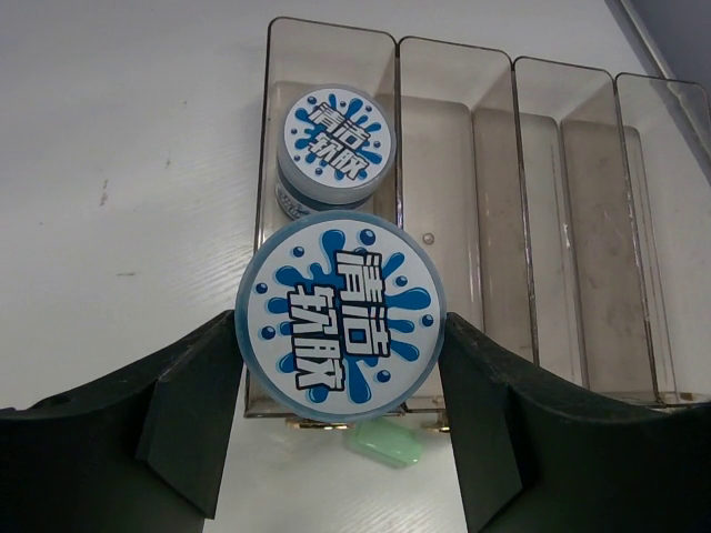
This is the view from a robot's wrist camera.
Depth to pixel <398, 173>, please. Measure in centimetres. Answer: about 24.9 cm
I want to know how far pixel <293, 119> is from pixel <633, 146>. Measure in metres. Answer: about 0.302 m
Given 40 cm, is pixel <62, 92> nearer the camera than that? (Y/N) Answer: Y
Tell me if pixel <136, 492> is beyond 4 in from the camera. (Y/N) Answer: N
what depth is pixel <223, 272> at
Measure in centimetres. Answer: about 27.7 cm
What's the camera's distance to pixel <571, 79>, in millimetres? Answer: about 302 mm
